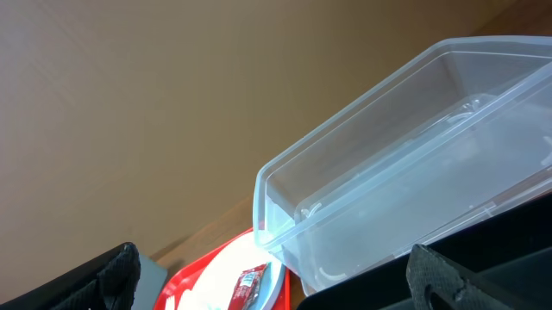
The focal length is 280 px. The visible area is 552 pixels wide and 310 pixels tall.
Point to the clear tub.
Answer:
[414, 155]

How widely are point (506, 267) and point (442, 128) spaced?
0.699 ft

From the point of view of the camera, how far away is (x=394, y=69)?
0.56 metres

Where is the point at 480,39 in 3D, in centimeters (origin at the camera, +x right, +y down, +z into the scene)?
(22.2, -12.3, 29.6)

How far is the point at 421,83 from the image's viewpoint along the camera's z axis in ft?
1.24

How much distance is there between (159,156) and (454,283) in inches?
24.16

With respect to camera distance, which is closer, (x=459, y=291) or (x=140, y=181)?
(x=459, y=291)

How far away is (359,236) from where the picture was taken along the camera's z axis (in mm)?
260

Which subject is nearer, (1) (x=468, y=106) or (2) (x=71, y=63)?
(1) (x=468, y=106)

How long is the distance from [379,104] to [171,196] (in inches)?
19.47

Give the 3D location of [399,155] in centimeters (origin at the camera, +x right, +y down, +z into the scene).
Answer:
(18.2, 0.2, 40.2)

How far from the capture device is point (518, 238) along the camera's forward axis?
0.687 ft

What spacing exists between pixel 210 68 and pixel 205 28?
7.1 cm

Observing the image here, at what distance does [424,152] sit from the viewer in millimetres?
227

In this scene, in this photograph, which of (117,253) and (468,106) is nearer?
(117,253)

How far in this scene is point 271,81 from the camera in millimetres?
556

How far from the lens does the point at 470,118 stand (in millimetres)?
216

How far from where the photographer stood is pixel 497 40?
27.1 centimetres
